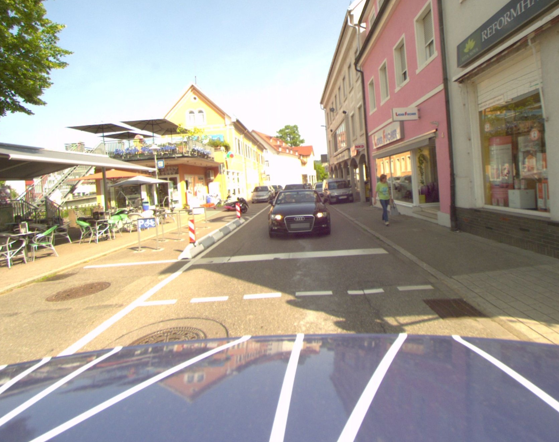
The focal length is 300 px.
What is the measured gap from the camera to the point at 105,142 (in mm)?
20028

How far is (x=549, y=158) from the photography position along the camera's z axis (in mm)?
4357

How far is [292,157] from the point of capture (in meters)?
78.1

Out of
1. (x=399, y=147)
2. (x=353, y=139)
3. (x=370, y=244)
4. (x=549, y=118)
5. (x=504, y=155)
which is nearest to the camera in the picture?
(x=549, y=118)

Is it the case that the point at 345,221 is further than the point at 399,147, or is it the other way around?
the point at 345,221

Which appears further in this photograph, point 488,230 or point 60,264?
point 60,264

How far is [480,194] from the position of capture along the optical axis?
6.47 meters

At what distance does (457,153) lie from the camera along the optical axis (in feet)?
23.2

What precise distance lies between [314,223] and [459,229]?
3708mm

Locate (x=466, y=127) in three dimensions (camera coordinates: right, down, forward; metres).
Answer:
(4.30, -2.10, 6.41)

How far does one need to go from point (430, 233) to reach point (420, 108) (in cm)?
385

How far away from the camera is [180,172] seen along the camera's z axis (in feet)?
67.9

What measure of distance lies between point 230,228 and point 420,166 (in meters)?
7.84

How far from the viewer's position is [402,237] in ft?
27.0

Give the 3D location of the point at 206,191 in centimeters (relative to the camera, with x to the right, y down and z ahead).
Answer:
(-591, -255, 2548)

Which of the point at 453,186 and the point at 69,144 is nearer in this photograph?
the point at 453,186

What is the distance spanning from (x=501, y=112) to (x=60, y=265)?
36.0ft

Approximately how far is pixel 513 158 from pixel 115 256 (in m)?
10.3

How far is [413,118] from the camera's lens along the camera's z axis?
29.2 feet

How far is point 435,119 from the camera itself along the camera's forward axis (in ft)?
26.0

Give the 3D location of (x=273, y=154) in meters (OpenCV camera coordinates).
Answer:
(-0.98, -15.06, 67.59)

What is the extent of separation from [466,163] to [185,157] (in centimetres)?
1789

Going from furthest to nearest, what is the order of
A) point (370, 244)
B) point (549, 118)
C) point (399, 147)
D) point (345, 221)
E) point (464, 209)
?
point (345, 221) → point (399, 147) → point (370, 244) → point (464, 209) → point (549, 118)
